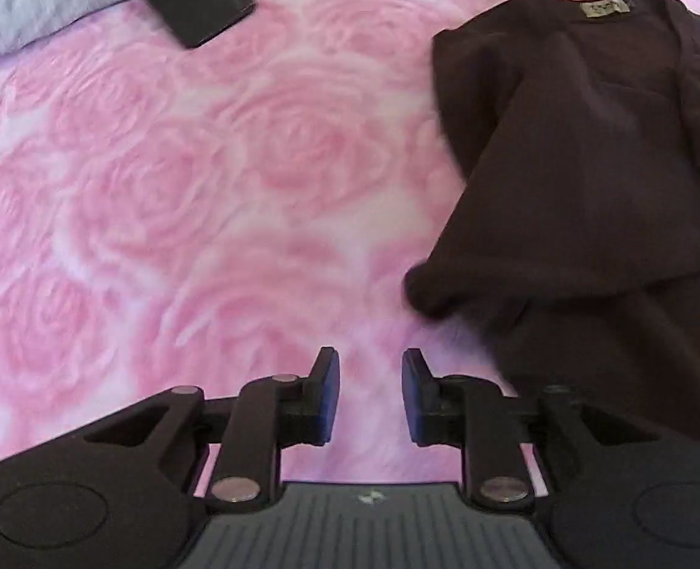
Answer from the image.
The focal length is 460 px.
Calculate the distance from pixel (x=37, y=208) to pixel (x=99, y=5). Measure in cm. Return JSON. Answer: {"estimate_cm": 24.7}
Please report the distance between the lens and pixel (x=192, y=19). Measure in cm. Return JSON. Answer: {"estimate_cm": 32.6}
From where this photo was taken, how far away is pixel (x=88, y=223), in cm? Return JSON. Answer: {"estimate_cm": 25.4}
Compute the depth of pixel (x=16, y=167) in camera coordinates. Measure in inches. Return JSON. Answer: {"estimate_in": 11.2}
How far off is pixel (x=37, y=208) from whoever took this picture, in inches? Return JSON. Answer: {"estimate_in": 10.4}
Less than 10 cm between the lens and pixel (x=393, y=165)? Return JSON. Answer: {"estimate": false}
